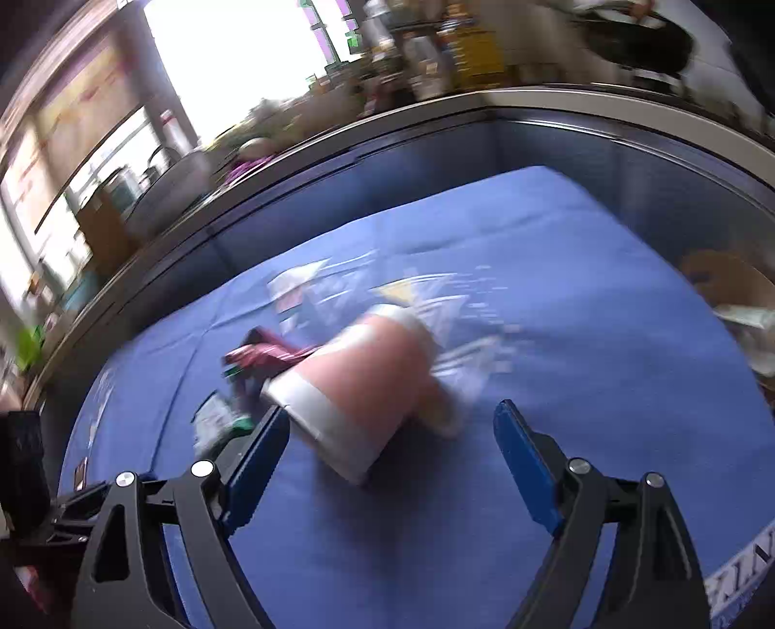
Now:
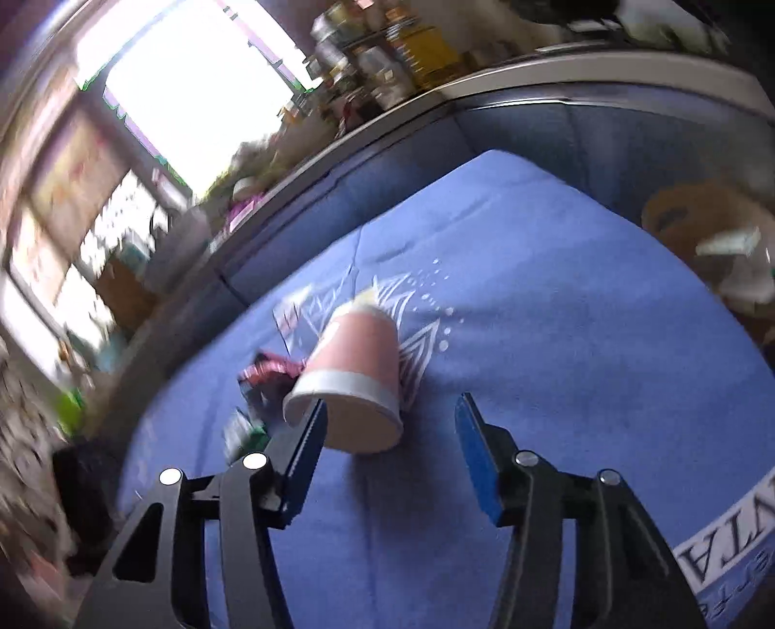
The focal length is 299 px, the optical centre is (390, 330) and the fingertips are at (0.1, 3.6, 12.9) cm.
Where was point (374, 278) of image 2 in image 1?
[407, 271]
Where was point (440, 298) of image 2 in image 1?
[494, 310]
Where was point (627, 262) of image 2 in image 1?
[682, 315]
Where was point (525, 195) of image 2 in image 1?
[580, 222]
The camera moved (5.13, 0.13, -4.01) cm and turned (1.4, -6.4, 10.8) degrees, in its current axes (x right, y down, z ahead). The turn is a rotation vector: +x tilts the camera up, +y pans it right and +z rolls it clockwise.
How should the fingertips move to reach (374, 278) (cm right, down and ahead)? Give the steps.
Match in image 1: (407, 271)
Lens distortion: small
With the camera's turn undone = (407, 271) rotated by (-1.4, 6.4, -10.8) degrees = (430, 273)
Parallax in x = 430 - 374 = 56 px
Pixels from centre = 430 - 390 = 40 px
Depth = (focal length * move right - pixels from centre * move ahead) / parallax = (299 * 5.13 - 40 * (-4.01)) / 56 = (1533.87 - (-160.4)) / 56 = 1694.27 / 56 = 30.3 cm
Right of the camera = (x - centre x) * depth / focal length = (374 - 390) * 30.3 / 299 = -1.6 cm
Down from the camera = (y - centre y) * depth / focal length = (278 - 330) * 30.3 / 299 = -5.3 cm
Offset = (right, down, depth) - fingertips = (-1.6, -5.3, 30.3) - (0.1, 3.6, 12.9) = (-1.7, -8.9, 17.4) cm
If I closed now, would that point be between the fingertips? no
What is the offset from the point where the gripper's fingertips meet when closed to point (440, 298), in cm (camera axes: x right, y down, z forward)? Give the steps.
Match in image 1: (494, 310)
Lens distortion: small
With the camera's turn undone = (494, 310) rotated by (-1.4, 6.4, -10.8) degrees = (527, 293)
Parallax in x = 527 - 440 = 87 px
Pixels from centre = 527 - 390 = 137 px
Depth = (focal length * move right - pixels from centre * move ahead) / parallax = (299 * 5.13 - 137 * (-4.01)) / 87 = (1533.87 - (-549.37)) / 87 = 2083.24 / 87 = 23.9 cm
Right of the camera = (x - centre x) * depth / focal length = (440 - 390) * 23.9 / 299 = 4.0 cm
Down from the camera = (y - centre y) * depth / focal length = (298 - 330) * 23.9 / 299 = -2.6 cm
Offset = (right, down, depth) - fingertips = (4.0, -2.6, 23.9) - (0.1, 3.6, 12.9) = (3.9, -6.2, 11.0) cm
If I closed now, would that point be between the fingertips? no
